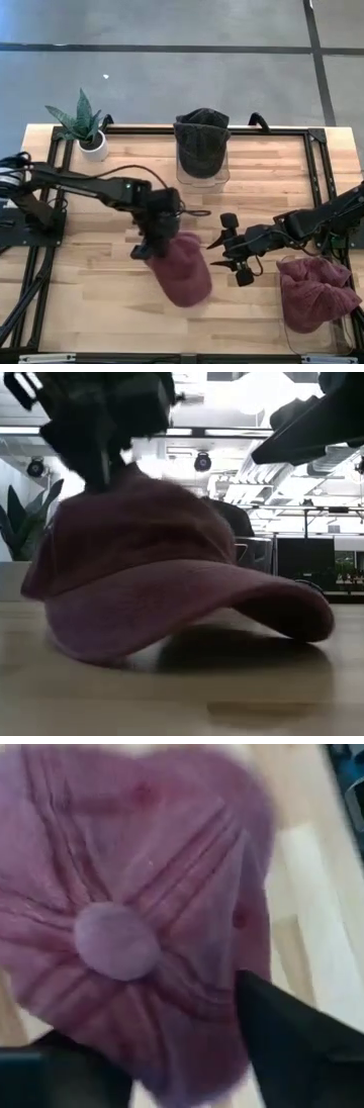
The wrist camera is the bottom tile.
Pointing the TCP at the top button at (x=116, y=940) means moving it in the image up.
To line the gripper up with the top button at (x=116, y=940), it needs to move 0.024 meters left.
